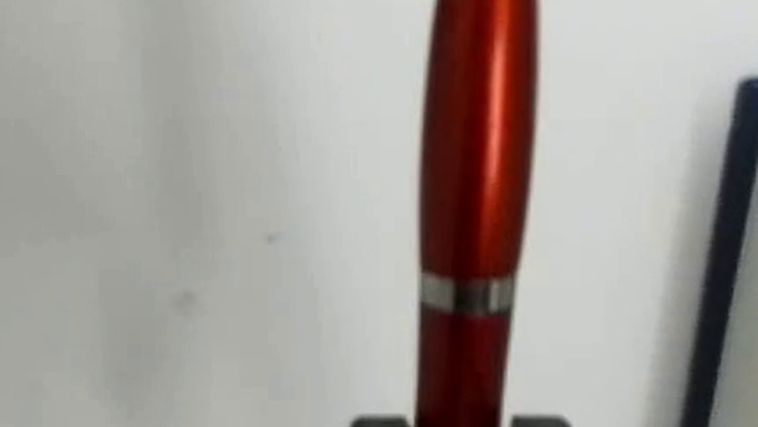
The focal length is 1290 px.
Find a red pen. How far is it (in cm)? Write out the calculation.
Position in the image: (482, 25)
Edge pixels: (420, 200), (526, 208)
Apparent size = sqrt((526 - 420)^2 + (208 - 200)^2) = 106 px
Real size: about 1.3 cm
Depth = focal length * real size / apparent size = 1290 * 1.3 / 106 = 15.8 cm
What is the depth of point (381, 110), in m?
0.262
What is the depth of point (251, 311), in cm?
28.9
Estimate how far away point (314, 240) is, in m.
0.280
